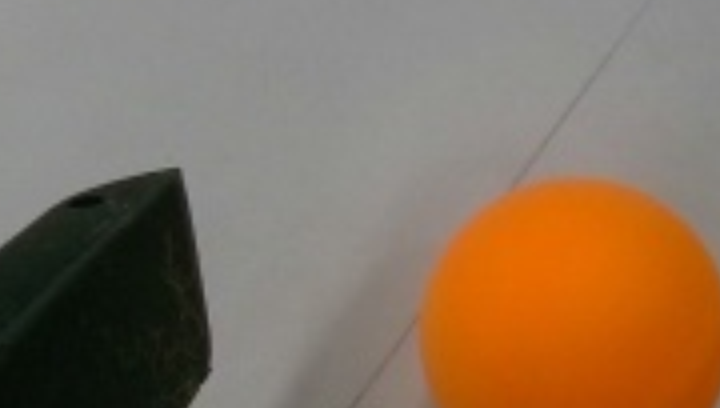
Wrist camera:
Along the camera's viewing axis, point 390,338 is 0.133 m out.
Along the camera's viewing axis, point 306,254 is 0.140 m out.
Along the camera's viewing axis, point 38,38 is 0.160 m out.
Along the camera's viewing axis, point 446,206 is 0.142 m out.
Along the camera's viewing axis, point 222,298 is 0.138 m out.
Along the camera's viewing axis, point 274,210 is 0.144 m out.
